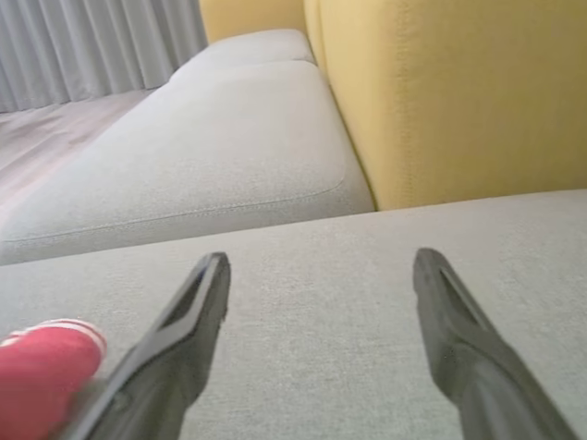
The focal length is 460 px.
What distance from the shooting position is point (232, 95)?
3.608 feet

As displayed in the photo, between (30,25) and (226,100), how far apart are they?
3.329m

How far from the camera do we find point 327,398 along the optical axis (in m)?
0.250

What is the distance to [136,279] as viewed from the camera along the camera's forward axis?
401 millimetres

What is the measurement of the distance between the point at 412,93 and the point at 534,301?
0.982ft

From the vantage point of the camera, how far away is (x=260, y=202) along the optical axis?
2.049ft

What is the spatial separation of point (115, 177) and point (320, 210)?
0.328 metres

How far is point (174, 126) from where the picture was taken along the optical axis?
2.982 feet

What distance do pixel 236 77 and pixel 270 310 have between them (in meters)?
1.100

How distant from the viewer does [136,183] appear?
69.0 cm

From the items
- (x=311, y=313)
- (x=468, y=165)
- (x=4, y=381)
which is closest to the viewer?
(x=4, y=381)

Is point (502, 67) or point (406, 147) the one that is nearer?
point (502, 67)

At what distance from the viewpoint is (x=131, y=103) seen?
3.248 m

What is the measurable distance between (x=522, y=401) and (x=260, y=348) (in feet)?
0.785

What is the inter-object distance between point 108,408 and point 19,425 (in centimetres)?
20.1

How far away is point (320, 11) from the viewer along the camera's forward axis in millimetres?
1445

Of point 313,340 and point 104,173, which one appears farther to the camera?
point 104,173

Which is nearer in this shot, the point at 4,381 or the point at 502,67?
the point at 4,381

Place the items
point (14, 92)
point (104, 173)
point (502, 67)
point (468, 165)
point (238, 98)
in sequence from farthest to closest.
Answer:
point (14, 92) > point (238, 98) > point (104, 173) > point (468, 165) > point (502, 67)

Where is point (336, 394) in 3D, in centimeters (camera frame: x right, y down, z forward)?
(2.4, 9.7, 25.1)

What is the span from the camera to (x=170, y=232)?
62.5 centimetres

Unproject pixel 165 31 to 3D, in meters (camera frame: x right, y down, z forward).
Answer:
(-0.987, -1.460, 3.595)

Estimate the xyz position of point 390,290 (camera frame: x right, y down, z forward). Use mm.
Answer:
(71, 51, 327)
